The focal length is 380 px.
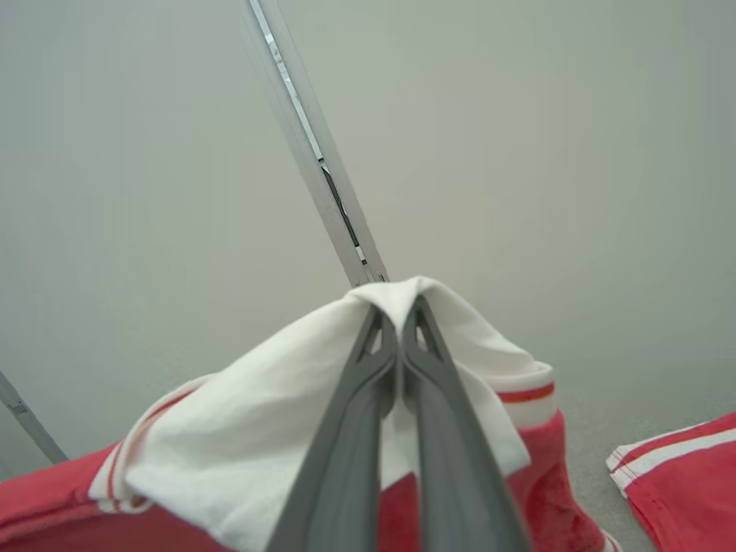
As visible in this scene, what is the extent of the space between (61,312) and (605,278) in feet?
3.860

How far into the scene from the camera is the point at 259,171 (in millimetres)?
731

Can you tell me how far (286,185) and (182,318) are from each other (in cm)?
39.0

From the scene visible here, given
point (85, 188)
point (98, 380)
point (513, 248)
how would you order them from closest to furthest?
1. point (513, 248)
2. point (85, 188)
3. point (98, 380)

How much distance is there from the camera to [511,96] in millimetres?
624

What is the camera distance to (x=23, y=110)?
2.444 ft

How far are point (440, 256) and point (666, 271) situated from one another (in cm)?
41.4

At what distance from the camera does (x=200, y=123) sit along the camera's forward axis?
718 millimetres

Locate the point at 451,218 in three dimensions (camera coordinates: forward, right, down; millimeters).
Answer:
(703, 155, -107)

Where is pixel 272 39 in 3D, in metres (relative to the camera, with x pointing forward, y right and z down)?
(0.654, -0.165, -0.409)

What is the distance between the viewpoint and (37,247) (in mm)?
843

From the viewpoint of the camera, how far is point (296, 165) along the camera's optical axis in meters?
0.718

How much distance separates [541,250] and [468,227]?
0.142m

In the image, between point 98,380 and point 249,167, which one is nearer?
point 249,167

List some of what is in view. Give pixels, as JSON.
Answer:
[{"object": "white sleeve", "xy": [241, 428]}]

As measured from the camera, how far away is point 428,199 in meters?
0.700

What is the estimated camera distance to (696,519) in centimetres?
24.3

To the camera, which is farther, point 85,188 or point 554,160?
point 85,188
